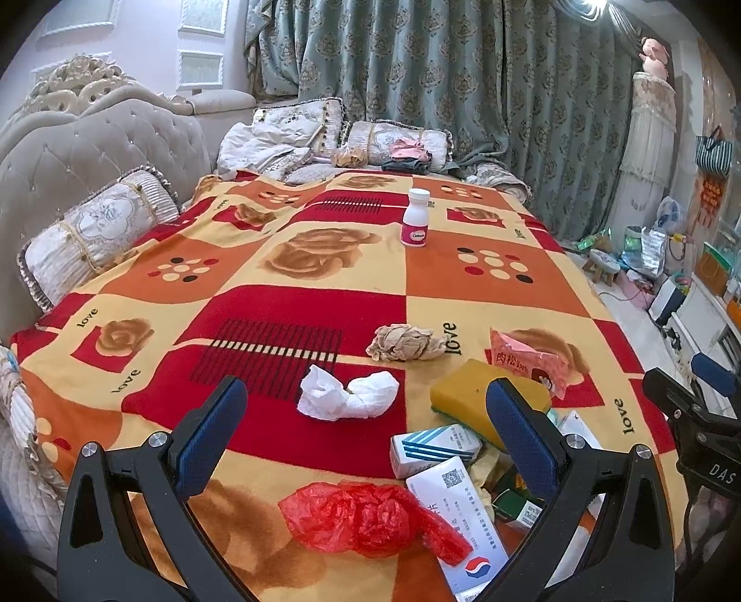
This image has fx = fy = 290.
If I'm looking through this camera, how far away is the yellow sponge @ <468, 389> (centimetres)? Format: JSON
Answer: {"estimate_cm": 22.3}
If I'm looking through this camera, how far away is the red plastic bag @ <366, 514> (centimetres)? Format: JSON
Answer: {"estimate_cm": 14.5}
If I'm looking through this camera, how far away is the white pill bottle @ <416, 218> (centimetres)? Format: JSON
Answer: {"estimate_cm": 49.8}
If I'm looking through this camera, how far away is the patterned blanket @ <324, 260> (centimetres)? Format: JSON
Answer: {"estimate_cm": 46.7}
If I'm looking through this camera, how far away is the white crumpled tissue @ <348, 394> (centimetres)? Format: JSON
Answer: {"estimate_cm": 24.1}
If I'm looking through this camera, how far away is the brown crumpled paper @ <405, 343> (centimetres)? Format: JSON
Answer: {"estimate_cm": 28.6}
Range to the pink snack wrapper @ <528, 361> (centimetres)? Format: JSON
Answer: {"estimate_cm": 21.7}
